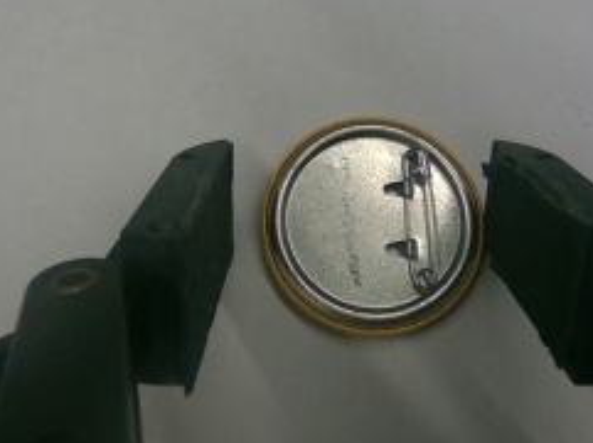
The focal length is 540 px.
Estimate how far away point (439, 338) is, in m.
0.102
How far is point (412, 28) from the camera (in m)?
0.127
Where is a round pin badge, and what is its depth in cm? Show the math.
Position in the image: (372, 205)
Opposite edges: (264, 226), (478, 226)
Size in the image = 478 - 264 = 214 px
Real size ~ 4.3 cm
Distance = focal length * real size / size in the image = 540 * 4.3 / 214 = 10.9 cm
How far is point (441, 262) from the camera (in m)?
0.105
